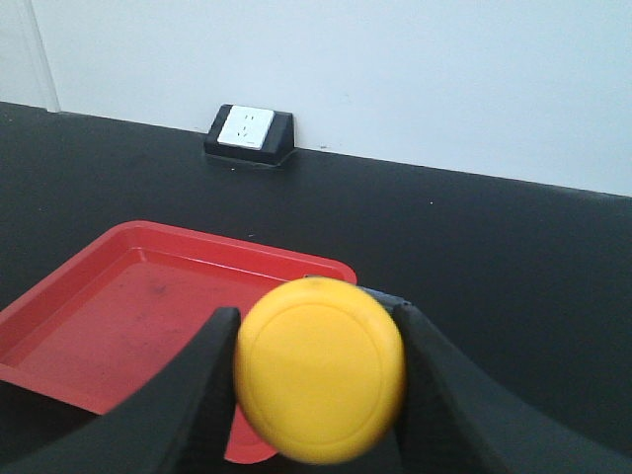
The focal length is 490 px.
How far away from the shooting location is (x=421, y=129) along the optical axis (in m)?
0.839

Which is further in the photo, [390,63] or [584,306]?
[390,63]

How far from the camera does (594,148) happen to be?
29.97 inches

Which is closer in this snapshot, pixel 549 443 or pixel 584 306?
pixel 549 443

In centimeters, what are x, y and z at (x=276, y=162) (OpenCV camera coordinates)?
(-6.8, -10.5, 86.9)

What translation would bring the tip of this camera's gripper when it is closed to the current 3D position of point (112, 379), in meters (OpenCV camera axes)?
(-0.192, 0.120, 0.344)

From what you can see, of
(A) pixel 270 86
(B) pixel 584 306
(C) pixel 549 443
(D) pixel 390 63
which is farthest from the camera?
(A) pixel 270 86

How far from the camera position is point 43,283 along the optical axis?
53.9cm

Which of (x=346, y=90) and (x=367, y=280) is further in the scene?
(x=346, y=90)

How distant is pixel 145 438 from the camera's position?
0.218 ft

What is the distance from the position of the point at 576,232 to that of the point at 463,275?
206mm

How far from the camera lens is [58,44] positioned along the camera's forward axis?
101.3 cm

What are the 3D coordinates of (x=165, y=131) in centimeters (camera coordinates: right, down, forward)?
(-30.5, -18.3, 100.0)

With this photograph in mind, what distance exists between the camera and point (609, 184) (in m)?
0.780

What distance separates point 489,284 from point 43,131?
90.2cm

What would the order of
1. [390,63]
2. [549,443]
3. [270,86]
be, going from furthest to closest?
1. [270,86]
2. [390,63]
3. [549,443]

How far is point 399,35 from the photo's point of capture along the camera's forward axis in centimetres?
77.1

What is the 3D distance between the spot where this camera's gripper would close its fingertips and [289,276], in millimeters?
469

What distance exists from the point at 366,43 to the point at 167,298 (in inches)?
20.13

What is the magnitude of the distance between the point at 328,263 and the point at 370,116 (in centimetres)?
37.7

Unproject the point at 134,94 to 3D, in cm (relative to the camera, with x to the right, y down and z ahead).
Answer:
(-37.1, -26.2, 101.1)

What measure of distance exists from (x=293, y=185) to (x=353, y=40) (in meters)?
0.255

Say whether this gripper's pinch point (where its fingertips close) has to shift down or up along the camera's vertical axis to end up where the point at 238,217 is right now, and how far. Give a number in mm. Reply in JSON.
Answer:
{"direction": "up", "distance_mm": 35}

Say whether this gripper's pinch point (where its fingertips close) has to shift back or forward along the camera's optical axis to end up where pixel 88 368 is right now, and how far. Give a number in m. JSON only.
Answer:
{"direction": "forward", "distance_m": 0.355}

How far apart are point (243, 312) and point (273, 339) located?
1.480 ft

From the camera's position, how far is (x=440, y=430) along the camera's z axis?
8.3 centimetres

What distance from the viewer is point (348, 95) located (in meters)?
0.852
